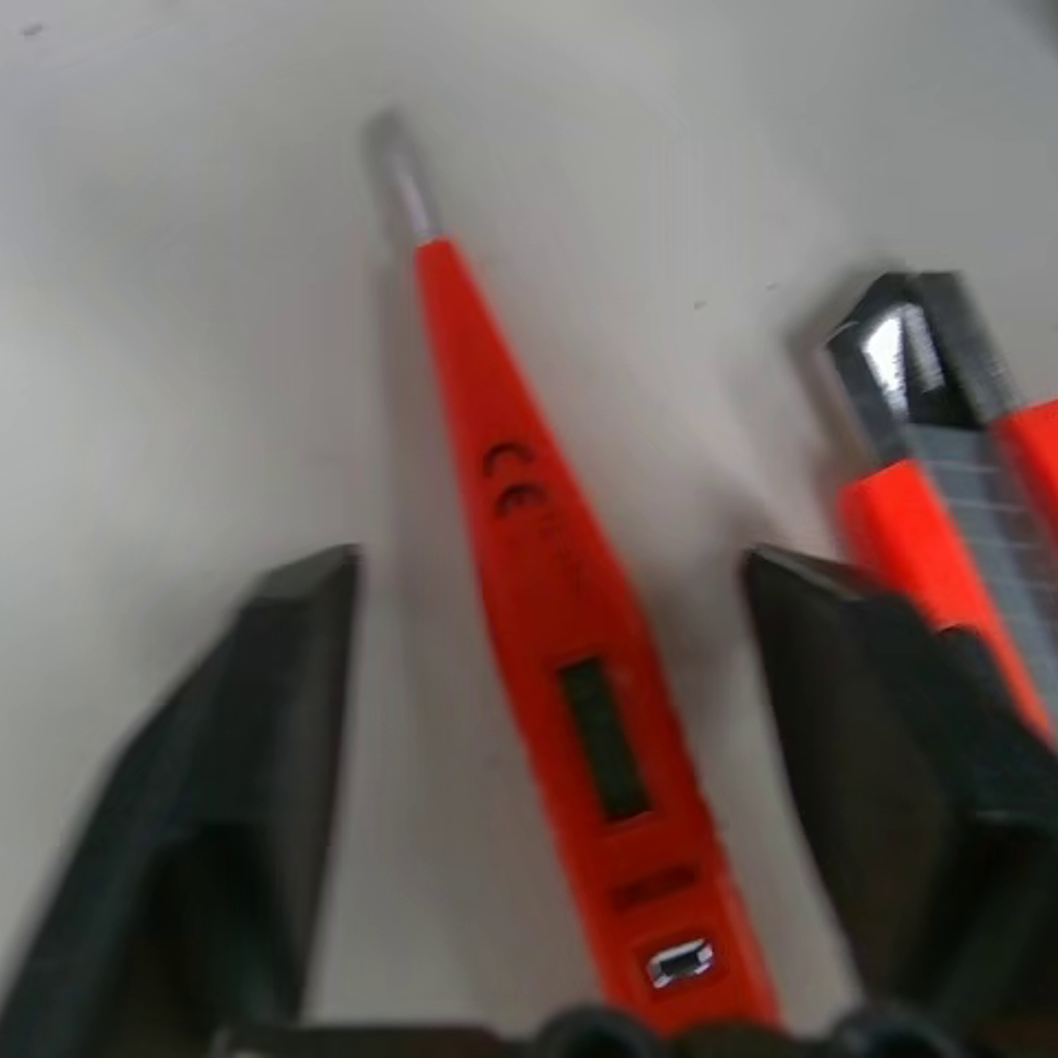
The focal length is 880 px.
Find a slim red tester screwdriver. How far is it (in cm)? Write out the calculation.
Location: (552, 642)
Edges: (481, 604), (619, 557)
Apparent size = √((619 - 481)² + (604 - 557)²) = 146 px
Physical size ≈ 1.6 cm
Distance from the camera = focal length × physical size / apparent size = 880 × 1.6 / 146 = 9.6 cm
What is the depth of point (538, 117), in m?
0.111
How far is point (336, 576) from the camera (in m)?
0.095
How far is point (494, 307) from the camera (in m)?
0.109
